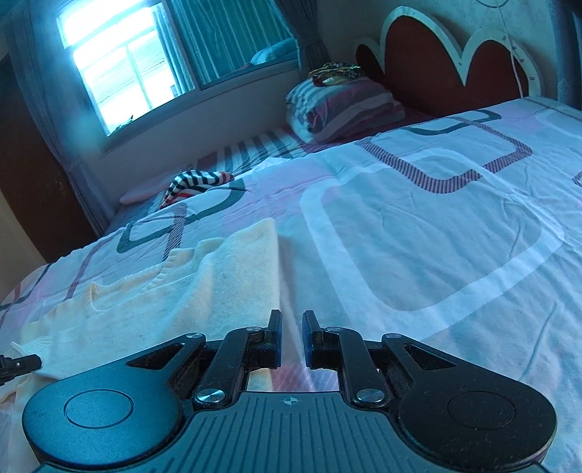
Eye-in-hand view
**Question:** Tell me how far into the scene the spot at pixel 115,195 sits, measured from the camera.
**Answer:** Somewhere near 68.9in.

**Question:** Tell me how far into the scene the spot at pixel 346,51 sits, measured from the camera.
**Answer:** Somewhere near 59.9in.

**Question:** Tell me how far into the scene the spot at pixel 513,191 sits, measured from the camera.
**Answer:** Somewhere near 9.1in.

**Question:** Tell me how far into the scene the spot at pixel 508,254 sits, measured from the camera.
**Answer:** Somewhere near 7.0in.

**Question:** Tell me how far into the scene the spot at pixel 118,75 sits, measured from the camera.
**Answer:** Somewhere near 57.9in.

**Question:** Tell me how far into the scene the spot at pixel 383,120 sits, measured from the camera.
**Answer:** Somewhere near 46.1in.

